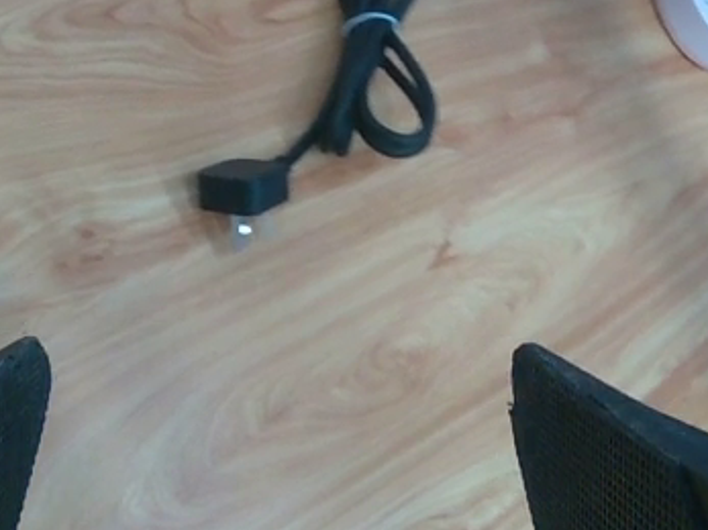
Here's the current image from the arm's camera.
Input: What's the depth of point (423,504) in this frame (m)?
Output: About 0.393 m.
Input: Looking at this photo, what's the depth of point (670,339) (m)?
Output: About 0.529 m.
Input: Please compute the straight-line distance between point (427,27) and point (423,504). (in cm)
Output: About 27.3 cm.
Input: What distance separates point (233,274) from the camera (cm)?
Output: About 36.7 cm.
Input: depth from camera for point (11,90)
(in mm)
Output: About 329 mm.
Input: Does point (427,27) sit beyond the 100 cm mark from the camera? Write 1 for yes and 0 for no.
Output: 0
